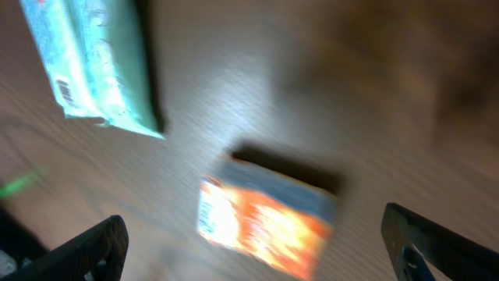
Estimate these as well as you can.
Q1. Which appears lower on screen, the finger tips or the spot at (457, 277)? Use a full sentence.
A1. In the camera image, the spot at (457, 277) appears lower than the finger tips.

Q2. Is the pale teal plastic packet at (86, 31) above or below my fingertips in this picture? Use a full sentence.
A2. The pale teal plastic packet at (86, 31) appears above the fingertips in the picture.

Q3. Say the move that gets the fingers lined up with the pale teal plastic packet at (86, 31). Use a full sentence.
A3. The sideways and vertical offset from the gripper's axis to the pale teal plastic packet at (86, 31) is 8.6 cm left and 6.8 cm up.

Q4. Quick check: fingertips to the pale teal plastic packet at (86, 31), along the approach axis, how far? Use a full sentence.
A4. The approach-axis offset between the TCP and the pale teal plastic packet at (86, 31) is 7.3 cm.

